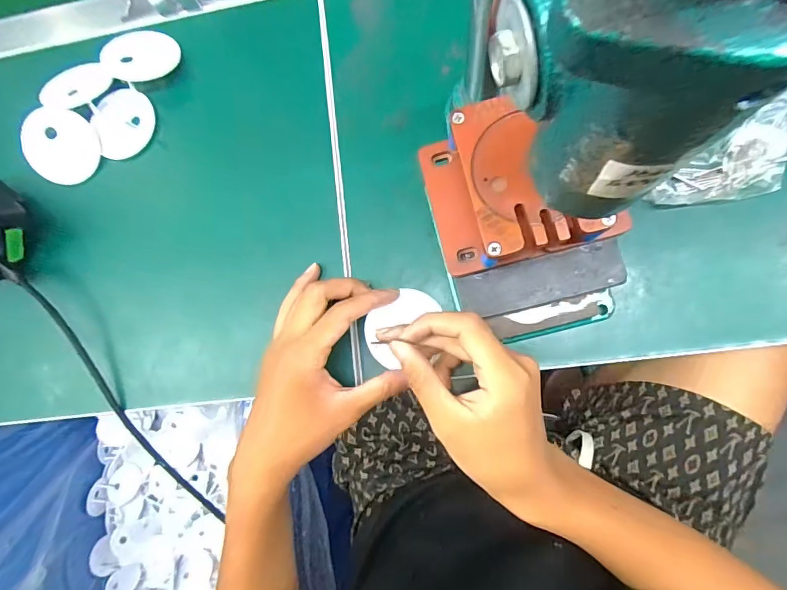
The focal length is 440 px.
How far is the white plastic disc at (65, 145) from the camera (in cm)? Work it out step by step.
Edges: (20, 144), (100, 144)
True span ≈ 7.0 cm
Apparent span = 100 − 20 = 80 px
Distance = focal length × true span ÷ apparent span = 440 × 7.0 ÷ 80 = 38.5 cm
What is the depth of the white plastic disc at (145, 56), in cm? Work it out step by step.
Edges: (99, 62), (181, 51)
True span ≈ 7.1 cm
Apparent span = √((181 − 99)² + (62 − 51)²) = 83 px
Distance = focal length × true span ÷ apparent span = 440 × 7.1 ÷ 83 = 37.6 cm
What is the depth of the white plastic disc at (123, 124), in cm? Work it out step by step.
Edges: (123, 88), (123, 160)
True span ≈ 6.3 cm
Apparent span = 160 − 88 = 72 px
Distance = focal length × true span ÷ apparent span = 440 × 6.3 ÷ 72 = 38.5 cm
